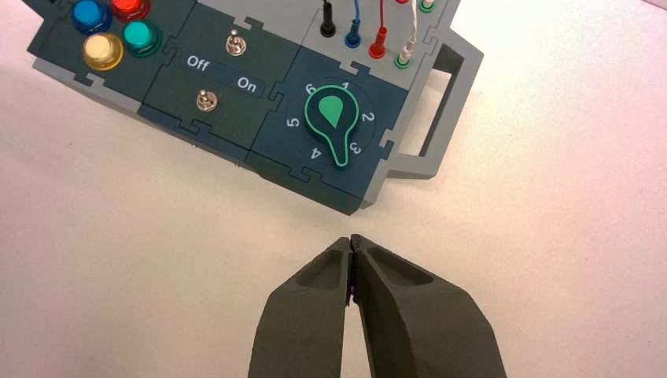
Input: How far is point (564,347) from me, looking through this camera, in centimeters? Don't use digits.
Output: thirty-three centimetres
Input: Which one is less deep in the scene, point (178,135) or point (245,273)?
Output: point (178,135)
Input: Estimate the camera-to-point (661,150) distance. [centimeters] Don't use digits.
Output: thirty-five centimetres
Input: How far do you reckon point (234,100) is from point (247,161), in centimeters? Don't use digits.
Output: five centimetres
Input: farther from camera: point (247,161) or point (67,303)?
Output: point (67,303)
